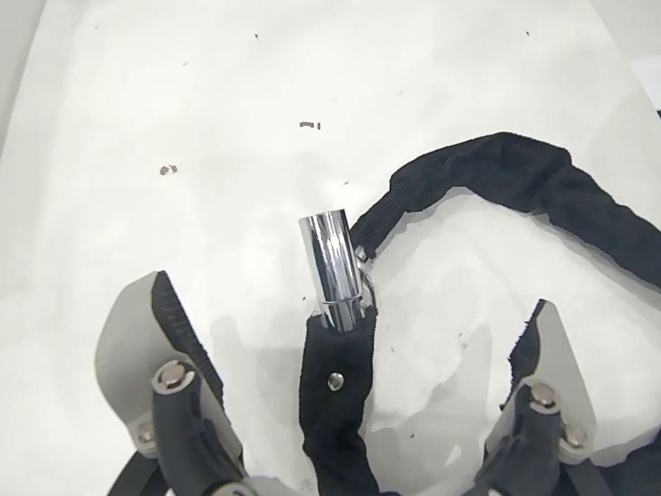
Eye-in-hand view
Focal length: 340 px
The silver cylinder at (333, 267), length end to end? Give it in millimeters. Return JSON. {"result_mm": 46}
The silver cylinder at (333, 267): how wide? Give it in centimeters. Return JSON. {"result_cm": 1.8}
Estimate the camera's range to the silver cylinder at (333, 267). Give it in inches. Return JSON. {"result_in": 5.0}
